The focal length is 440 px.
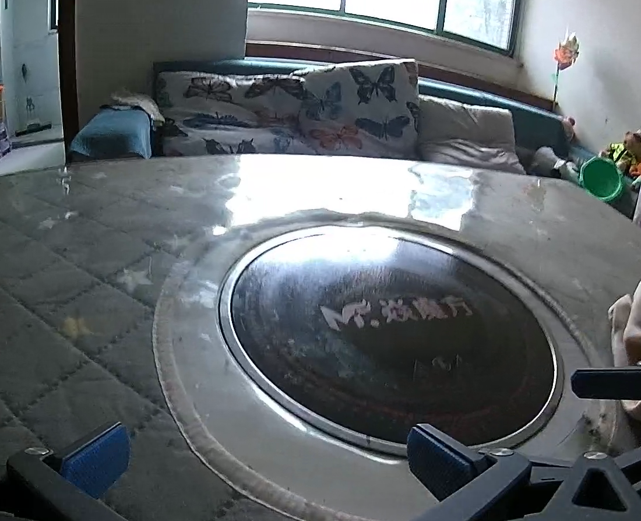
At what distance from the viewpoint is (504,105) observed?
210.3 cm

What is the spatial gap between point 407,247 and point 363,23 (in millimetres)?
2498

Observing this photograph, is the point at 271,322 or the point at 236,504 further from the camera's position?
the point at 271,322

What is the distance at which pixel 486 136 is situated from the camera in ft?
6.491

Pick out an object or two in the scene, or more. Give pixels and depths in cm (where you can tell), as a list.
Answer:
- dark round glass plate [390, 342]
- green bucket [601, 176]: 189.7 cm
- doorway [10, 34]: 278.2 cm

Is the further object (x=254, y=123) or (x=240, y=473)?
(x=254, y=123)

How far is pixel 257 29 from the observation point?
7.393 feet

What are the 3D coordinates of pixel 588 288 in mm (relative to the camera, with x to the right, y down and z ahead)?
(258, 17, 360)

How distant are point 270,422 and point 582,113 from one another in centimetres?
286.8

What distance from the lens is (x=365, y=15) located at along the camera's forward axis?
2.479 m

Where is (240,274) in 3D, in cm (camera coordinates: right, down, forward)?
(-5.5, 1.0, 29.7)

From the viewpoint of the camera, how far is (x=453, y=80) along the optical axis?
2.321 metres

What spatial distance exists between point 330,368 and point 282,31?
2.512m

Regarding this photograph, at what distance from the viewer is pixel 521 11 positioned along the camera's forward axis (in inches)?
102.00

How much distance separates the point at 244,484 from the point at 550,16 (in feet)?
10.770

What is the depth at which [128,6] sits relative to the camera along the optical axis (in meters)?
1.522

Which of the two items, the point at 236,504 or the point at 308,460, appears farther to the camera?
the point at 308,460

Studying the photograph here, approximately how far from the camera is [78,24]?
58.25 inches
